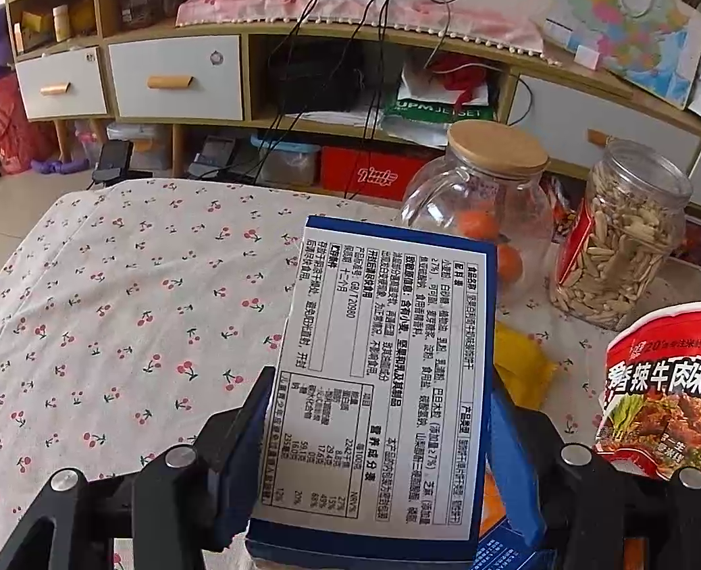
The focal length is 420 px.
Operator: From the camera, how far is pixel x=258, y=219? [inches]
Robot: 16.0
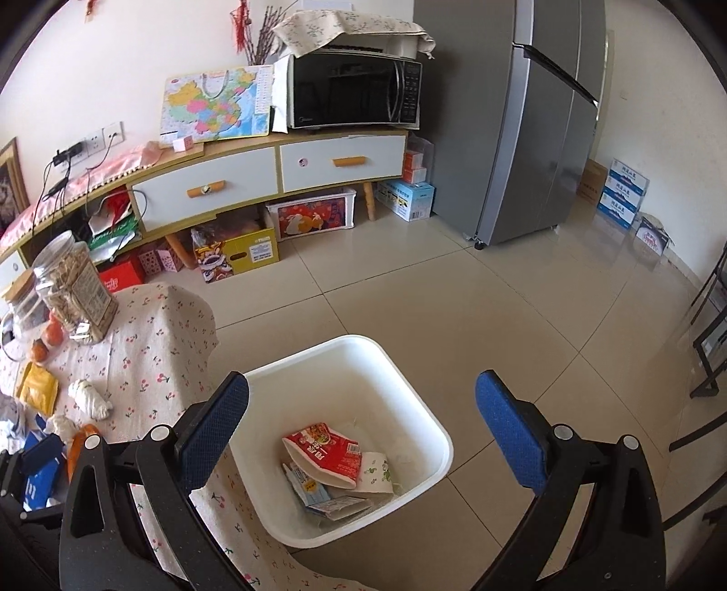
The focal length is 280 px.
Operator: From the camera, how far is pixel x=453, y=245? [inches]
Robot: 42.1
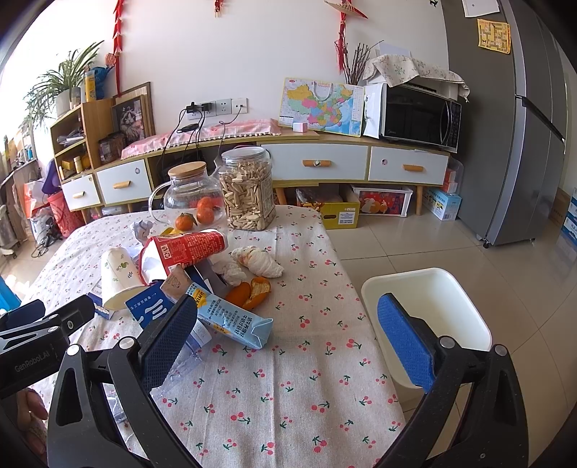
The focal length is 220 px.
Operator: From the camera, how far is pixel x=198, y=390? [inches]
Robot: 7.1
